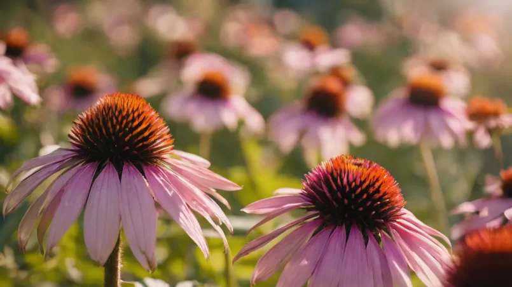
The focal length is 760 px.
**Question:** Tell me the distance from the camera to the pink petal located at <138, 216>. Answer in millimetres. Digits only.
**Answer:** 260

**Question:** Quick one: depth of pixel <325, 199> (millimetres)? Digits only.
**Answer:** 293

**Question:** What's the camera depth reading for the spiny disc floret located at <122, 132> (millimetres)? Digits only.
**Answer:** 294

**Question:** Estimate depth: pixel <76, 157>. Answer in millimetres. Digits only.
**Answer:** 288

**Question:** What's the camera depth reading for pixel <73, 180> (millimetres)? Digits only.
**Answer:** 271

